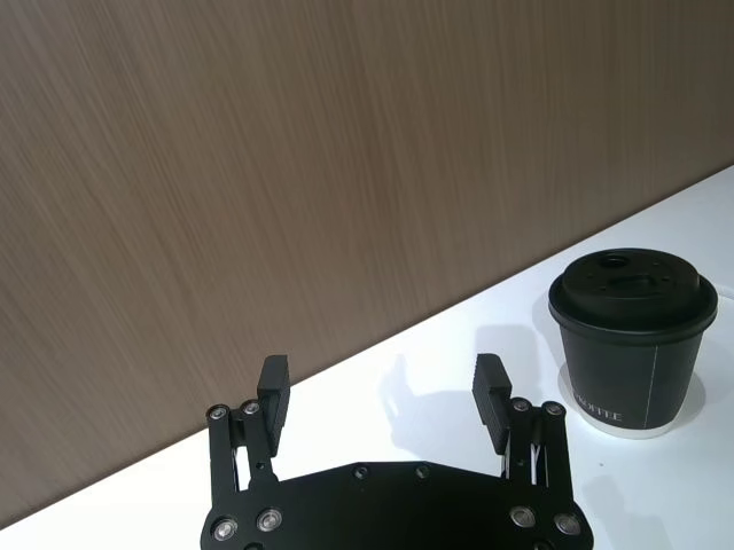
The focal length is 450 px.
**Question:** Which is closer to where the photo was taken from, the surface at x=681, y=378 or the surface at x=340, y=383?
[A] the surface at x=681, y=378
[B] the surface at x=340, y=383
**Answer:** A

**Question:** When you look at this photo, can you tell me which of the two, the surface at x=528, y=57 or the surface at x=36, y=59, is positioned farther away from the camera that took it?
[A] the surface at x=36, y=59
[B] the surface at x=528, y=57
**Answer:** B

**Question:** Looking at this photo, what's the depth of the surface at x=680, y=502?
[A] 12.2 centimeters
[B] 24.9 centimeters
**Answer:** B

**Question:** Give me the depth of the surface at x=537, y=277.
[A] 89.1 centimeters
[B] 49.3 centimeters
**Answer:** B

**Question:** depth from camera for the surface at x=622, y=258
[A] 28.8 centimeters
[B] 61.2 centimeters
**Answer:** A

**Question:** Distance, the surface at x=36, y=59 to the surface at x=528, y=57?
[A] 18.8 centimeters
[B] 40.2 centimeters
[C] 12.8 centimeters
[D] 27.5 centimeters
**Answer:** B

